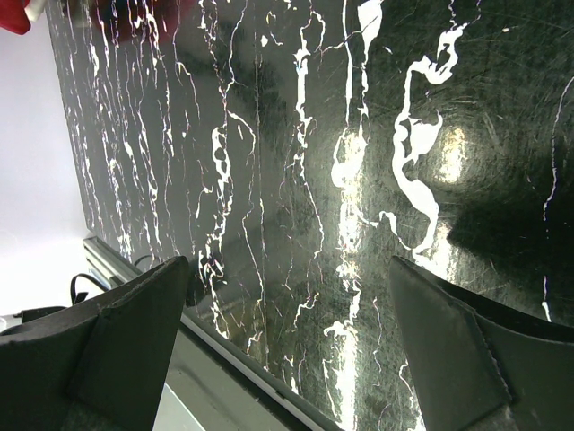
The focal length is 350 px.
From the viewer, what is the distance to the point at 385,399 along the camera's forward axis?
20.8cm

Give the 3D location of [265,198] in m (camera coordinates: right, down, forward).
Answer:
(-0.018, -0.015, 0.253)

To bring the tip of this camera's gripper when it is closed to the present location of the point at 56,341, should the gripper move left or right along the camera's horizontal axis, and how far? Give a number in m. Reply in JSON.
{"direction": "left", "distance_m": 0.043}

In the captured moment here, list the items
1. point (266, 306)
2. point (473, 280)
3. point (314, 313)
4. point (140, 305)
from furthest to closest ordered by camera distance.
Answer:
1. point (266, 306)
2. point (314, 313)
3. point (473, 280)
4. point (140, 305)

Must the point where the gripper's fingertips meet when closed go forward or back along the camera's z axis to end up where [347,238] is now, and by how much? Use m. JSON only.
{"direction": "forward", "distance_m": 0.055}

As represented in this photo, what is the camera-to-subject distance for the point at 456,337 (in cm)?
9.0

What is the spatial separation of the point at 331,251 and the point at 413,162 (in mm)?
76

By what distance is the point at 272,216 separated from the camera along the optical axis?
0.827 feet

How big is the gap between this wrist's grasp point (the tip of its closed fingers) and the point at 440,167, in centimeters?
8.1

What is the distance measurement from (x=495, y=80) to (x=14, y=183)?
0.79 meters

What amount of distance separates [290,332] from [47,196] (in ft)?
2.17

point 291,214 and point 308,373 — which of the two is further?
point 308,373

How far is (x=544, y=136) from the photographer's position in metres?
0.12

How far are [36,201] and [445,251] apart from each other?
77.6cm

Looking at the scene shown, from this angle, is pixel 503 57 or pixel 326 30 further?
pixel 326 30

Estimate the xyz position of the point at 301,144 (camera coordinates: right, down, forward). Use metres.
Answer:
(0.007, -0.046, 0.215)

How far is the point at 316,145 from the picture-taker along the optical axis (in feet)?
0.68

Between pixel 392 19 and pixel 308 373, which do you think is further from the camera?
pixel 308 373

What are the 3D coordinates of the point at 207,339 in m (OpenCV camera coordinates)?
(-0.092, 0.133, 0.386)

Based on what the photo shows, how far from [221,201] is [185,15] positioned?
6.03 inches

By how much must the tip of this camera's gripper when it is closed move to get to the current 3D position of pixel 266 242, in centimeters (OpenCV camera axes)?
(-1.6, -0.2, 11.4)

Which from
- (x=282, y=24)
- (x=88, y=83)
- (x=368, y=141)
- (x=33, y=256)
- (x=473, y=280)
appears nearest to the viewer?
(x=473, y=280)

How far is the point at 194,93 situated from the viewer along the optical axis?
29.6cm

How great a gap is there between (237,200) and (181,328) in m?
0.23

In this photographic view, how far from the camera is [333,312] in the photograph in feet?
0.74

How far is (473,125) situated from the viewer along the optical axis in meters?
0.14

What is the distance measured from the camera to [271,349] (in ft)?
0.95
